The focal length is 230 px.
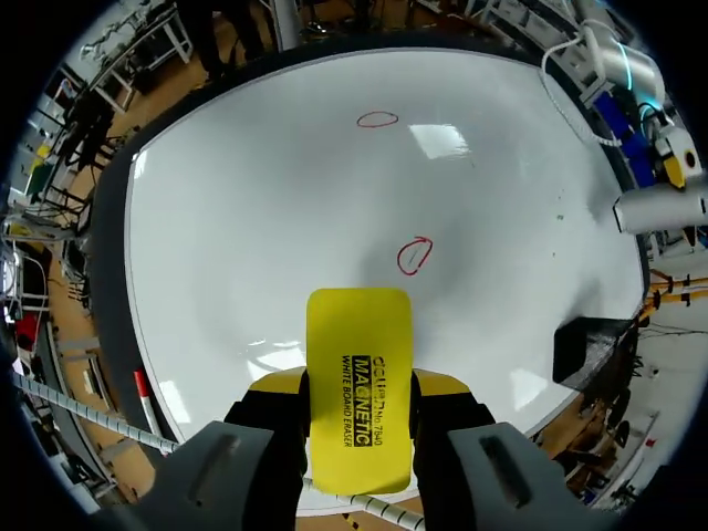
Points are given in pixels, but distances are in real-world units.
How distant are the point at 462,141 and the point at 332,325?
246mm

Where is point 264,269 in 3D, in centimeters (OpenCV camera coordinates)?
(-8.6, -0.1, 20.0)

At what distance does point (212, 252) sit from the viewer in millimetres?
200

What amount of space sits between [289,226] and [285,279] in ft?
0.159

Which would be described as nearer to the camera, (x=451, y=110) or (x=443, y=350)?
(x=443, y=350)

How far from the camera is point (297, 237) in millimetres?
203

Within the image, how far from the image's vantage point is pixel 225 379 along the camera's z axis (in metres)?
0.187

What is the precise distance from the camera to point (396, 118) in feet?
0.719

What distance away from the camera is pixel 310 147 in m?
0.213

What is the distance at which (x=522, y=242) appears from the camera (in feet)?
0.679

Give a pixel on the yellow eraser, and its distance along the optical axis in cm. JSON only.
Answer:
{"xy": [358, 376], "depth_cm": 9.1}

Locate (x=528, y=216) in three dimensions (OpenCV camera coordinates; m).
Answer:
(0.192, -0.062, 0.210)

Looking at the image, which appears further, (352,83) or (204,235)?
(352,83)

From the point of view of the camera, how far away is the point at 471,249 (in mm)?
205

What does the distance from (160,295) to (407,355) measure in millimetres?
268

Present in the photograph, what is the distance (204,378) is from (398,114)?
1.179 feet

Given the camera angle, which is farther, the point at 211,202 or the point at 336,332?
the point at 211,202

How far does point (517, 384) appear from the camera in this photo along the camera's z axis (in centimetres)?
19.1
